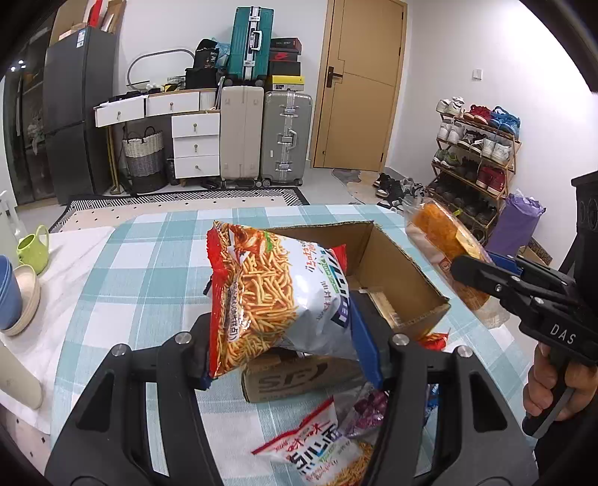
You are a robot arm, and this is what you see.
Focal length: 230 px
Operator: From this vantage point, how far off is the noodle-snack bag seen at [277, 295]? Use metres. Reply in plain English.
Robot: I'd say 0.089 meters.
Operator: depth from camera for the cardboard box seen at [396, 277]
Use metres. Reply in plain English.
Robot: I'd estimate 0.316 meters.
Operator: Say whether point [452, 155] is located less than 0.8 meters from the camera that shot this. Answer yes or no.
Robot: No.
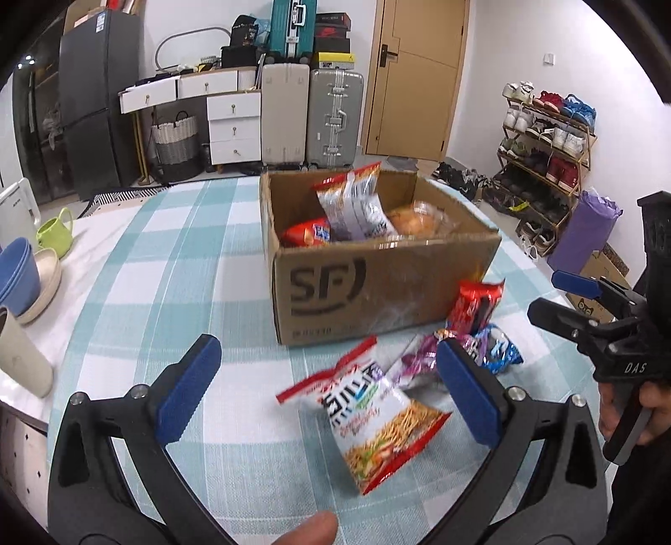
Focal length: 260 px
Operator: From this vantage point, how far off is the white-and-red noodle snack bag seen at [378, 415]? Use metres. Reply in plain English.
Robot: I'd say 0.161 meters.
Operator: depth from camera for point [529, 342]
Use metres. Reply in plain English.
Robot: I'd estimate 0.283 meters.
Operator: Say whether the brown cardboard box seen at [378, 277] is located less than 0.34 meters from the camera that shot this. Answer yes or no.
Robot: Yes.
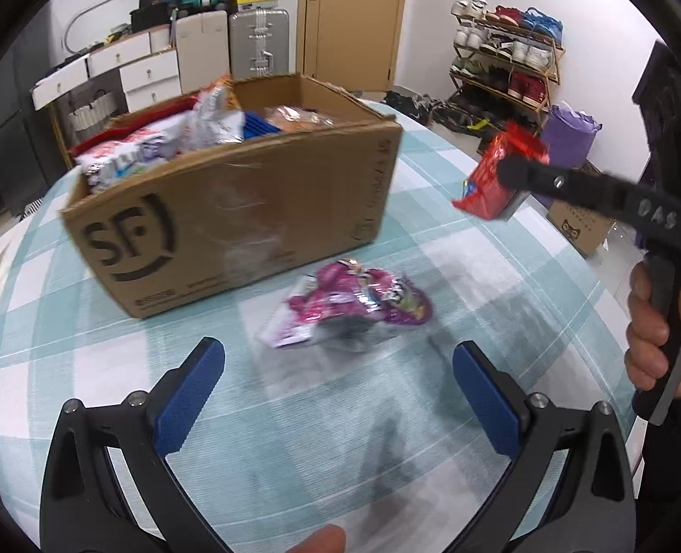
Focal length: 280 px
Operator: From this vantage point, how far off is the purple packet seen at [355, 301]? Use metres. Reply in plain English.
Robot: I'd say 0.137 meters.
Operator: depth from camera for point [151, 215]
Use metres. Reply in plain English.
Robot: I'd estimate 0.120 meters.
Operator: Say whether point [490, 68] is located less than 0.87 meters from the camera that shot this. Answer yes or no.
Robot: No.
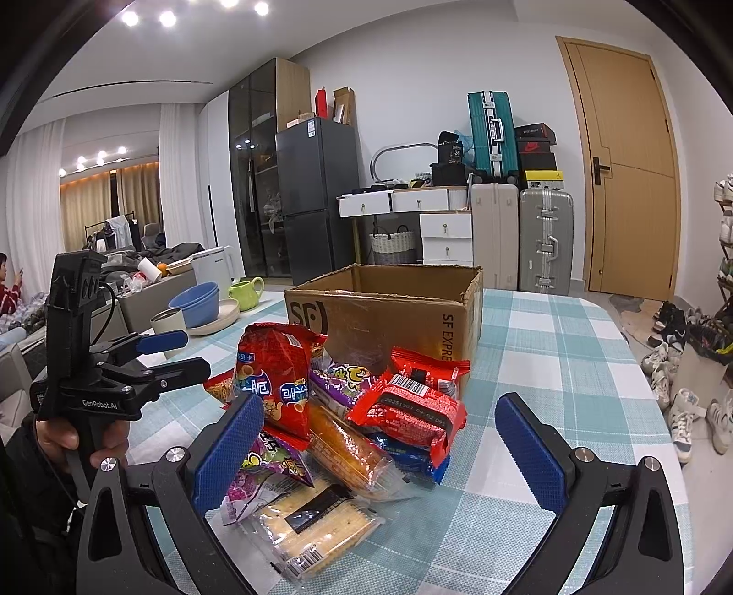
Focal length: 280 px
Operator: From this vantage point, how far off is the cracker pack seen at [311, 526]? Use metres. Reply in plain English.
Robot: I'd say 0.153 meters.
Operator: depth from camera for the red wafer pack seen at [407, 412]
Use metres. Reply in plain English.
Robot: I'd estimate 0.204 meters.
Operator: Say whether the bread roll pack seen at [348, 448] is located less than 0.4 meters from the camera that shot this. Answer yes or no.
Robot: Yes.
